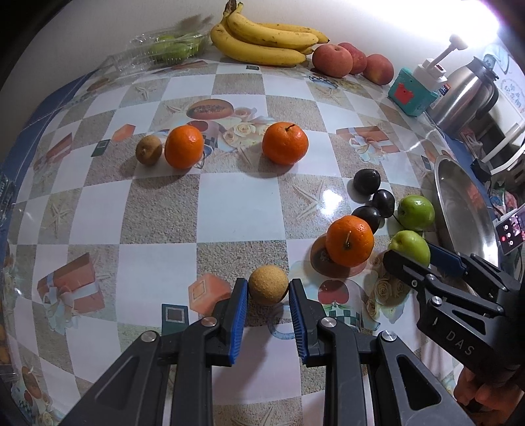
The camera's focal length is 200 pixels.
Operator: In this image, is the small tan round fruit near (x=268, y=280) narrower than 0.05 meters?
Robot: yep
